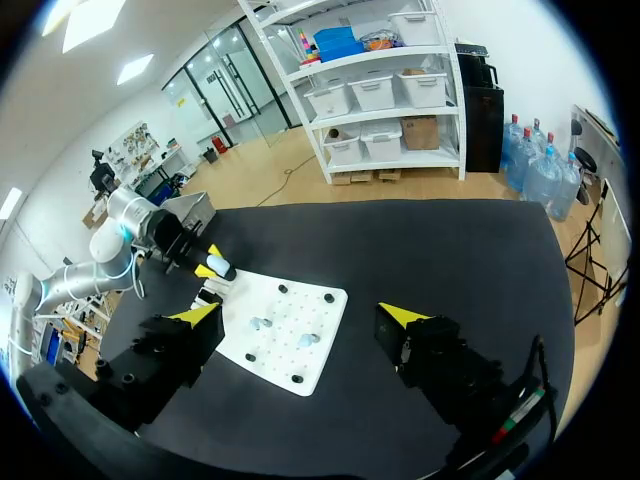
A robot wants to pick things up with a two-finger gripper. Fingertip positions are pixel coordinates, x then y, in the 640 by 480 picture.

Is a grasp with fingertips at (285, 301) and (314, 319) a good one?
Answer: No

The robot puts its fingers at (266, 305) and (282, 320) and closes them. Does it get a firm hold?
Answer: No

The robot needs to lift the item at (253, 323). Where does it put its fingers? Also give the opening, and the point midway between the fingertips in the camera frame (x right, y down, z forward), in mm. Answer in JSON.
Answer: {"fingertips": [[252, 315], [276, 336]], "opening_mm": 59, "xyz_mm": [-64, 136, 287]}

